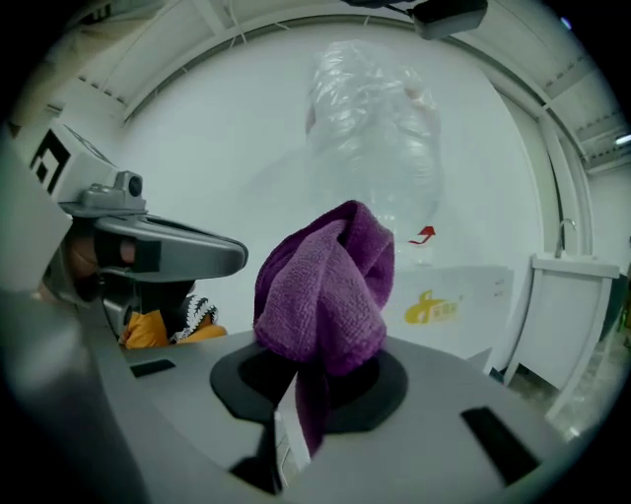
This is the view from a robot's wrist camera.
depth check: the point at (332, 275) vs the point at (248, 118), which is farther
Format: JSON
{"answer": "point at (248, 118)"}
the camera and the point at (236, 169) more than 120 cm apart? Format: JSON
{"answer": false}
please estimate depth for the purple terry cloth seen at (325, 286)
[cm] Format: JSON
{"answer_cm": 7.1}
